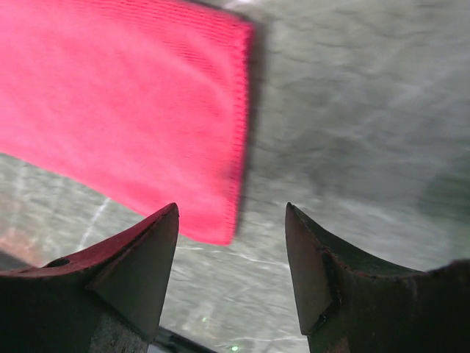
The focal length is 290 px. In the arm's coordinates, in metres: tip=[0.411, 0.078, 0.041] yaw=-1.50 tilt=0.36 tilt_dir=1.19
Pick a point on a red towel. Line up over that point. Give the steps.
Red towel: pixel (125, 92)
Where the gripper would land: (246, 178)
Offset right in the image ≈ -0.064 m
Offset up in the image ≈ 0.048 m
Image right, in the arm's axes = (cos(yaw), sin(yaw)) = (cos(-1.50), sin(-1.50)) = (0.071, -0.997)
Image up, in the arm's axes = (-sin(yaw), cos(yaw)) = (0.997, 0.071)
Move = offset right × image right + offset up × image up = -0.064 × (0.071, -0.997) + 0.048 × (0.997, 0.071) = (0.043, 0.067) m
Target = tip + move = (0.411, 0.078) + (0.043, 0.067) = (0.454, 0.145) m
Distance to move = √(0.043² + 0.067²) = 0.080 m
Lined up to begin with (within 0.02 m)? 0.080 ≥ 0.02, so no
